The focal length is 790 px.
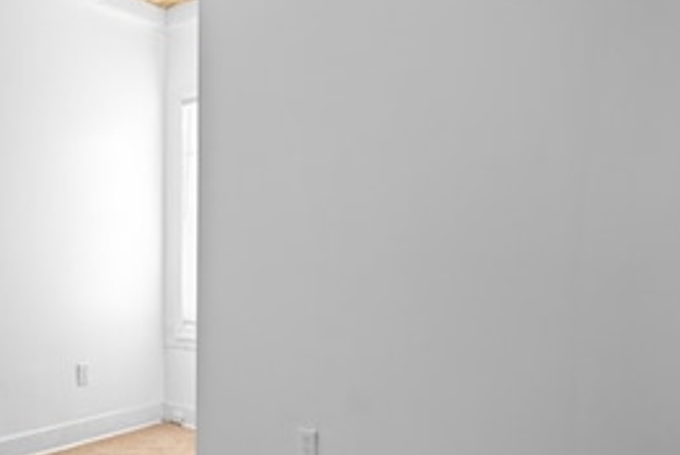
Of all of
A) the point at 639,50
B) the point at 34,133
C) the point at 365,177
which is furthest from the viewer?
the point at 34,133

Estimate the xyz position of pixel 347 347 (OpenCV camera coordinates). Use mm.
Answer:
(10, 413, 2759)

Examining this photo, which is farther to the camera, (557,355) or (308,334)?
(308,334)

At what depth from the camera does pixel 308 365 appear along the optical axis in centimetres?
284

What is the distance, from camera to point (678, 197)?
7.41ft

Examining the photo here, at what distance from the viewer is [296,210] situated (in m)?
2.88

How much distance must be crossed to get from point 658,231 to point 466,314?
21.8 inches

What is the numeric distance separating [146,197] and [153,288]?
52 centimetres

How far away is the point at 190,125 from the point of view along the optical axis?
14.8 feet

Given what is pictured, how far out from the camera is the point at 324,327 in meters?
2.81

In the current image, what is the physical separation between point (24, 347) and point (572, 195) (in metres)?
2.55

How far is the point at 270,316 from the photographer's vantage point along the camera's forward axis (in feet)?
9.62

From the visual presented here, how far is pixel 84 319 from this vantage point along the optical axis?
396 centimetres

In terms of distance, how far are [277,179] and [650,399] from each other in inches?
53.7

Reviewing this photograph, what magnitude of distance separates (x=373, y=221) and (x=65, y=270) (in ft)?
6.23

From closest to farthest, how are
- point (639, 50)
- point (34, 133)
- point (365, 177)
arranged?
point (639, 50)
point (365, 177)
point (34, 133)

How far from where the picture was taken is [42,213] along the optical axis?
373cm

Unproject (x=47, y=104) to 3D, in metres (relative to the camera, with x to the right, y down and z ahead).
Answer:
(-1.46, -0.62, 3.77)

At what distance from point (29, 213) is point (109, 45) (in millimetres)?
1079

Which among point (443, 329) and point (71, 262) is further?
point (71, 262)

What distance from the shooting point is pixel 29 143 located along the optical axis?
12.0 feet

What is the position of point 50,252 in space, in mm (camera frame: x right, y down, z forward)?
(-1455, 120, 3775)
